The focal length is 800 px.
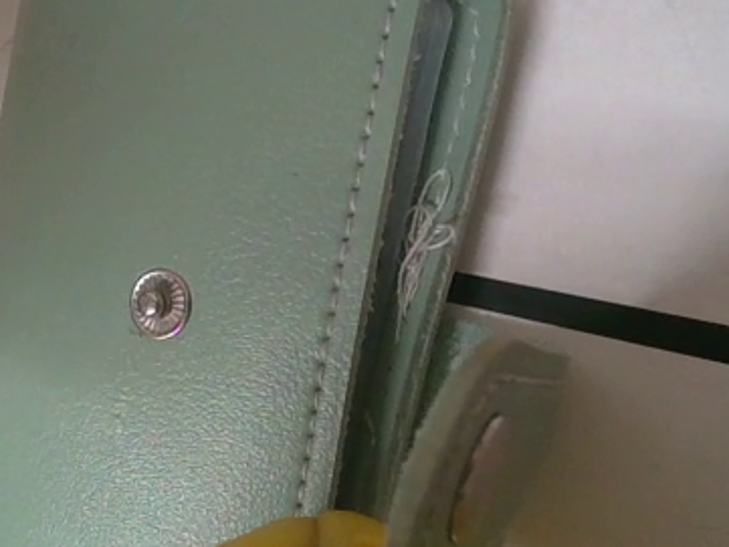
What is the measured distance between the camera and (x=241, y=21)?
97 mm

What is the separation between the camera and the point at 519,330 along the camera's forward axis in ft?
0.32

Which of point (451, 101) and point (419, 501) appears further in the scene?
point (451, 101)

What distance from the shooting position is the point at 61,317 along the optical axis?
0.11m

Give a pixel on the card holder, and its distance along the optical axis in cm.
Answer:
[200, 219], 9.9 cm

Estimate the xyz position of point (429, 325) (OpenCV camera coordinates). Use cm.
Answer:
(0.7, 0.6, 9.4)

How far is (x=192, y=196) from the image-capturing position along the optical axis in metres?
0.10

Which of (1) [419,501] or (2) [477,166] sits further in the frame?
(2) [477,166]

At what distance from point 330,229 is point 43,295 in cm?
4.8

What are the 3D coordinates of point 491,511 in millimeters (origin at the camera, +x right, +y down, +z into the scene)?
(12, 23, 78)

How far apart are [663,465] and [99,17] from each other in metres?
0.09

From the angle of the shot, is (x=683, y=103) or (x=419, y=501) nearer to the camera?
(x=419, y=501)

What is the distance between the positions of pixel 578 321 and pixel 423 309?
0.02 meters

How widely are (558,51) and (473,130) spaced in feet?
0.05

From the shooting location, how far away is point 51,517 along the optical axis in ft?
0.36

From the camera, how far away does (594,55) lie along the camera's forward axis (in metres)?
0.09

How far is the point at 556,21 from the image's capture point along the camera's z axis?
0.10 metres

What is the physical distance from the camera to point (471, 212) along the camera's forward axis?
0.10 meters
